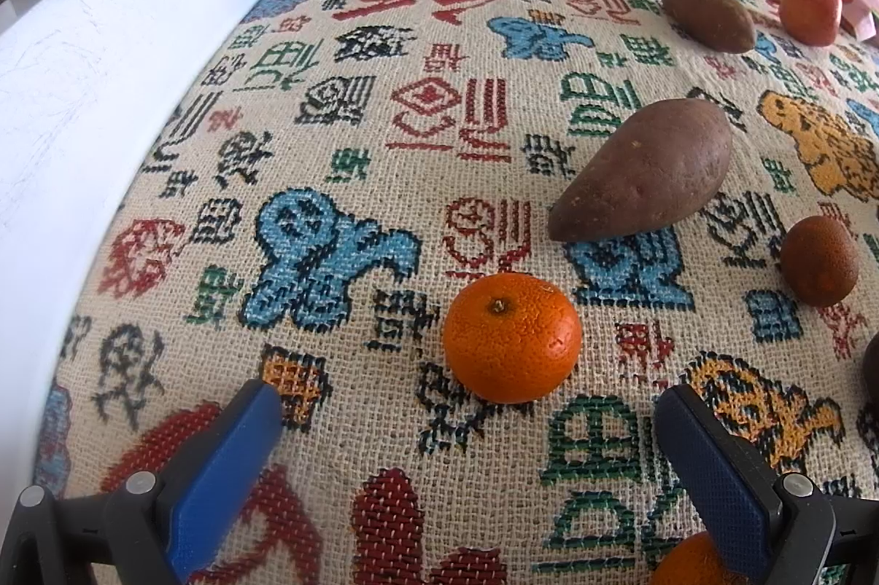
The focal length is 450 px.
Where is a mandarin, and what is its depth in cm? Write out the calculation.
Location: (510, 328)
Edges: (447, 315), (574, 362)
Size in pixels = √((574 − 447)² + (362 − 315)²) = 135 px
Physical size ≈ 3.2 cm
Depth = focal length × physical size ÷ size in pixels = 450 × 3.2 ÷ 135 = 10.7 cm
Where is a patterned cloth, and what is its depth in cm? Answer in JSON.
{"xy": [429, 552], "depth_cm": 9.0}
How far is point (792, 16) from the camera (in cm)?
26.6
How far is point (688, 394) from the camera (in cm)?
9.7
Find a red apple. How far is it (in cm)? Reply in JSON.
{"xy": [810, 6], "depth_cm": 24.5}
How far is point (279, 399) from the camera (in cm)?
10.7
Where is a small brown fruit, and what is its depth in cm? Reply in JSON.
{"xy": [818, 253], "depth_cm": 11.4}
